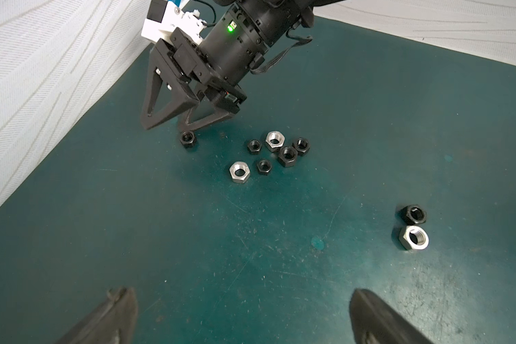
1. Suppose an object were set at the exact midpoint of the silver nut seen at (x=274, y=139) and the black nut seen at (x=413, y=215). Would it show up left of the silver nut seen at (x=274, y=139) in the image?
A) yes
B) no
B
2. Suppose someone rolled the silver nut seen at (x=274, y=139) directly at the black nut seen at (x=413, y=215). Would it head toward the right or left of the photo?
A) right
B) left
A
3. A curtain is lowered over the photo from its top edge. Which of the black nut seen at (x=413, y=215) or the silver nut seen at (x=274, y=139) gets covered first?
A) the silver nut
B) the black nut
A
4. If this image loads line by line from the bottom up, which of the black nut seen at (x=413, y=215) or the silver nut seen at (x=274, y=139) appears on screen first?
A) the silver nut
B) the black nut
B
